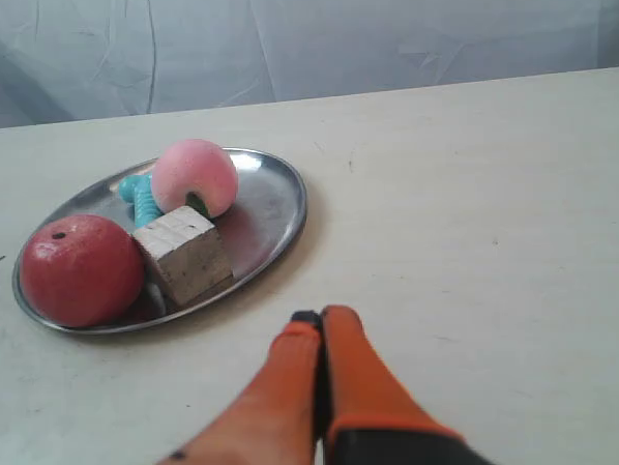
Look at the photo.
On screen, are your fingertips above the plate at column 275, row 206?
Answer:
No.
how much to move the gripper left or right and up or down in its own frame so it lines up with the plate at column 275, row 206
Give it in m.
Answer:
Go 0.042 metres left and 0.096 metres down.
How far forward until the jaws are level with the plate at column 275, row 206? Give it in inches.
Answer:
Still 14.2 inches.
